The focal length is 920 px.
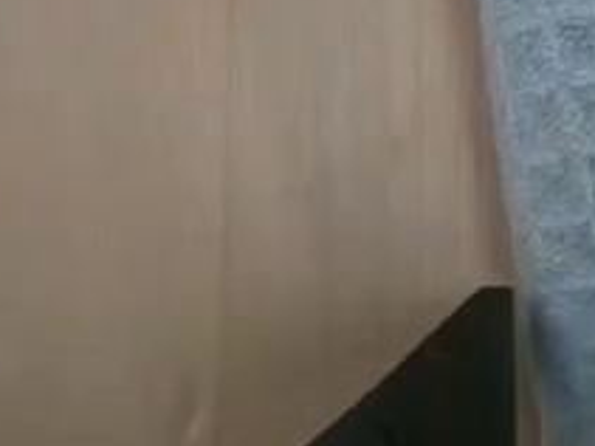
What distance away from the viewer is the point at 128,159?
114 millimetres

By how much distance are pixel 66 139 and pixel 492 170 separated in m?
0.051

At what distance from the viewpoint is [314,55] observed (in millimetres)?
115

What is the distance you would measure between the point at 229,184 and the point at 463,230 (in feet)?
0.096

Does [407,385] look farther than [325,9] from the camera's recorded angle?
No

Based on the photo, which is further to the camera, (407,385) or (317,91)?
(317,91)

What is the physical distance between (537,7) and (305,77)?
3.0 centimetres

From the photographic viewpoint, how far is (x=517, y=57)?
11.1 centimetres

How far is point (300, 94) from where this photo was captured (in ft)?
0.376

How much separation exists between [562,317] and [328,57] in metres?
0.043

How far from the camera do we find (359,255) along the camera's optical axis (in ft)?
0.372

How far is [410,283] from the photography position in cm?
11.3

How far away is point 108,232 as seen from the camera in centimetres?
11.3

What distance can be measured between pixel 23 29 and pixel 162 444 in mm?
51

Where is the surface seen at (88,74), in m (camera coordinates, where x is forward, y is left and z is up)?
(0.114, 0.024, 0.018)

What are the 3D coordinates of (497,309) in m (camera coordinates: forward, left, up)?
(0.097, -0.022, -0.009)

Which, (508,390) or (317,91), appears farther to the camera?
(317,91)

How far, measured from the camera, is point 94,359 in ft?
0.366

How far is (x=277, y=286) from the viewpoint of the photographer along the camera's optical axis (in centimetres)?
11.3

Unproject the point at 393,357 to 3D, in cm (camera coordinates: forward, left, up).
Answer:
(11.2, -1.2, -1.6)

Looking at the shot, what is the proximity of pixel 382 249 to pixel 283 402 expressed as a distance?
22mm
